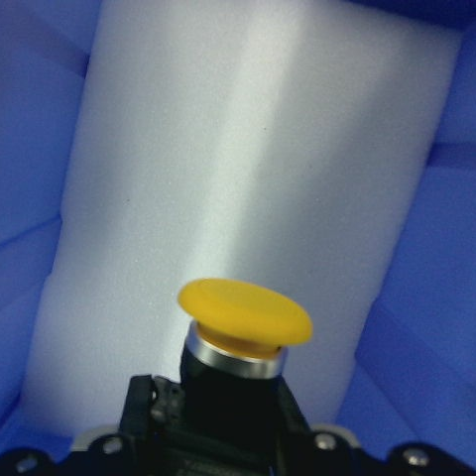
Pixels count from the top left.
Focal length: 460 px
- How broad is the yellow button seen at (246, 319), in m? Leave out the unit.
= 0.042
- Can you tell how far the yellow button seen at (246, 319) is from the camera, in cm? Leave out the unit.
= 13.7
